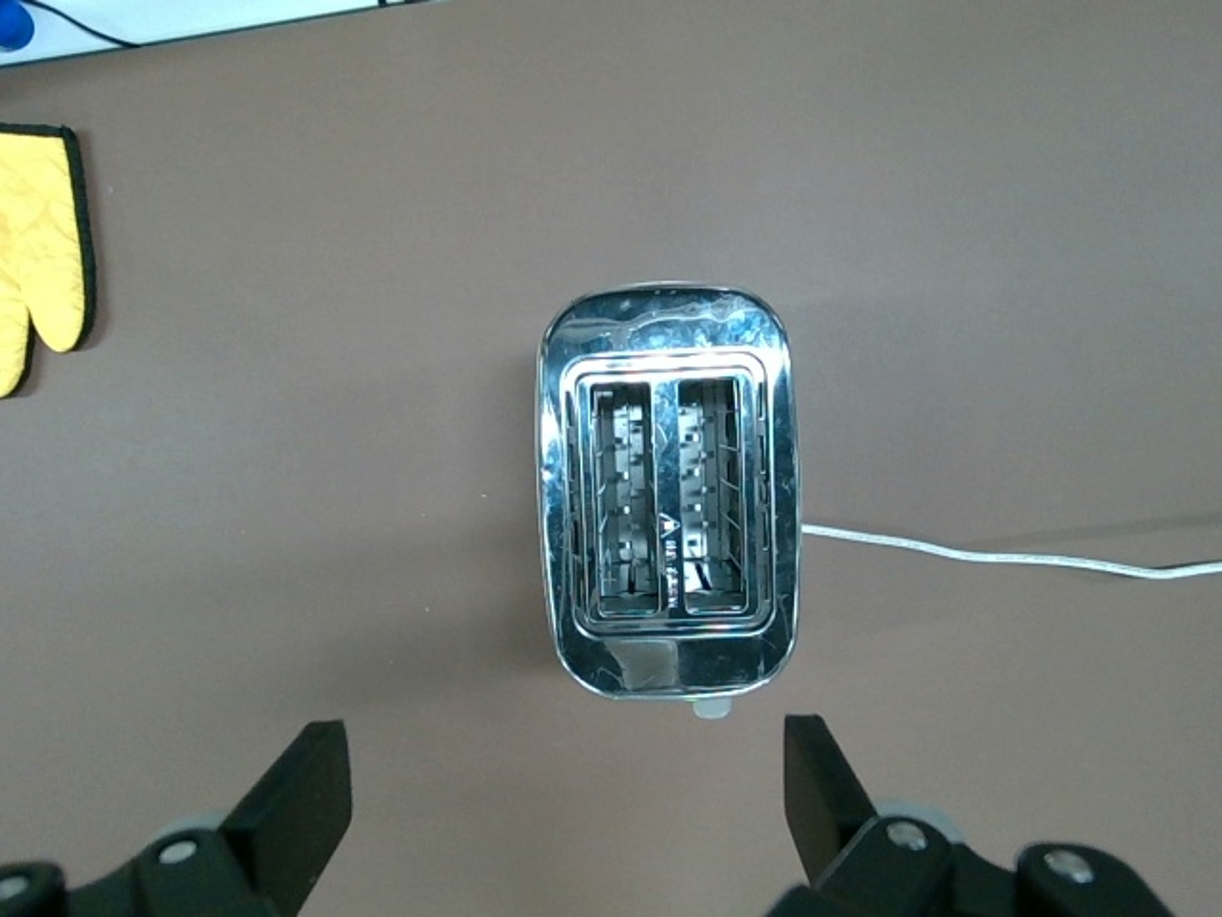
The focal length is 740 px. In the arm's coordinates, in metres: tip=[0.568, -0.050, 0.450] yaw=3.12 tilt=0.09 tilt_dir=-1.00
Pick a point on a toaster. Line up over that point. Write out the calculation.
Toaster: at (669, 518)
Where the gripper would land: (617, 536)
Offset right in the image: about 0.031 m
Offset up in the image: about 0.014 m
Image right, in the arm's axes = (cos(yaw), sin(yaw)) = (cos(3.12), sin(3.12)) = (-1.000, 0.022)
Image up, in the arm's axes = (-sin(yaw), cos(yaw)) = (-0.022, -1.000)
Move = offset right * image right + offset up * image up = 0.031 * (-1.000, 0.022) + 0.014 * (-0.022, -1.000) = (-0.031, -0.013) m
New position = tip + move = (0.568, -0.050) + (-0.031, -0.013) = (0.537, -0.063) m
Length of the move = sqrt((-0.031)^2 + (-0.013)^2) = 0.034 m
Lined up to begin with (within 0.02 m)? 0.034 >= 0.02, so no
